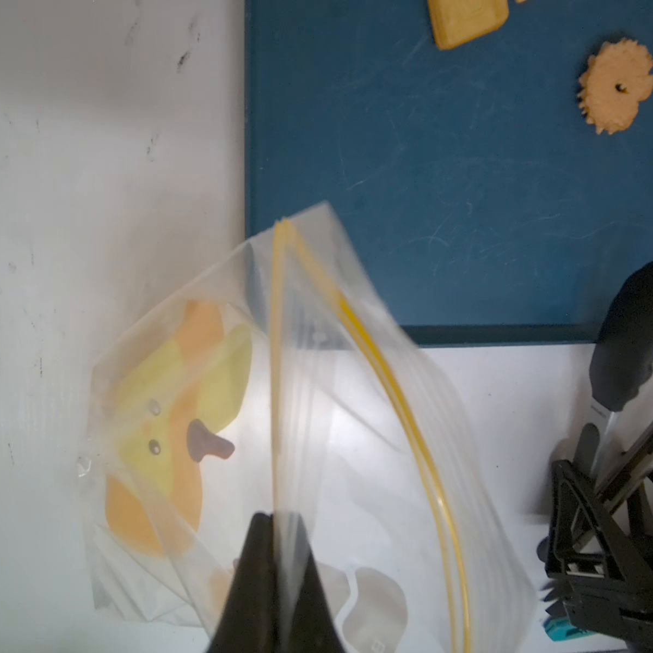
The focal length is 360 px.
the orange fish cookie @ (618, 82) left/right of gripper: right
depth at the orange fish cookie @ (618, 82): 20.0 cm
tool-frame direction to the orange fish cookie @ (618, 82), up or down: up
